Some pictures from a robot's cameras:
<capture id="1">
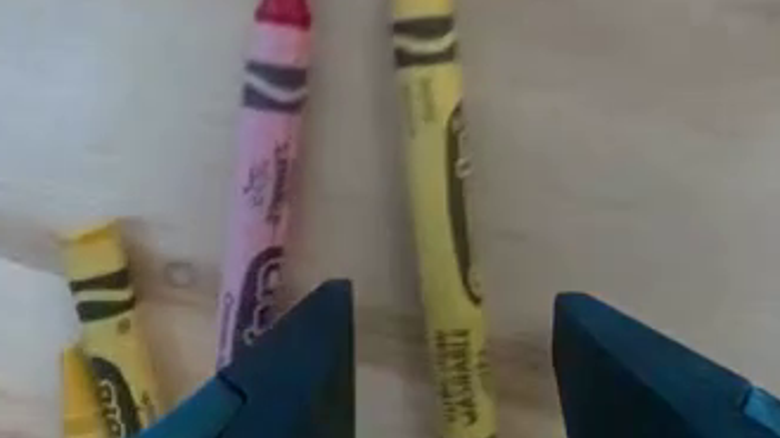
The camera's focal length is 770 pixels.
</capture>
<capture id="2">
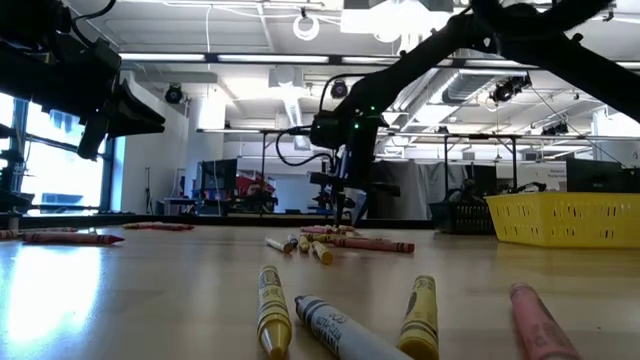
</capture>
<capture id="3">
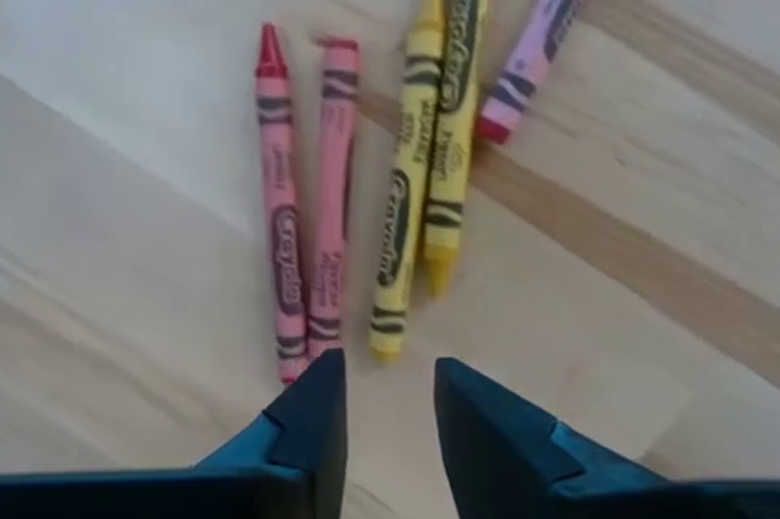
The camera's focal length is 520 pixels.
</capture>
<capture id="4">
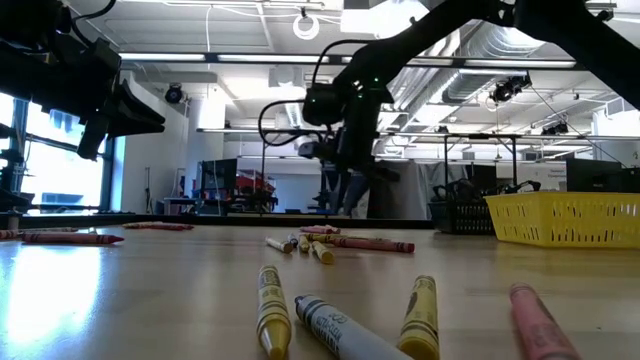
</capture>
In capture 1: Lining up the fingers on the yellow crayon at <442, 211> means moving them 0.5 centimeters to the left and 1.3 centimeters up.
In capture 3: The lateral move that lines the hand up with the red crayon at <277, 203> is 3.0 centimeters to the left.
